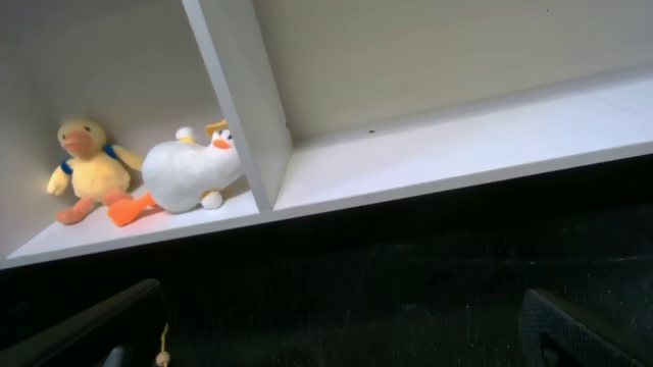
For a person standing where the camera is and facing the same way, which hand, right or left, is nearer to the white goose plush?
left

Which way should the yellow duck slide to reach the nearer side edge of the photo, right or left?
left

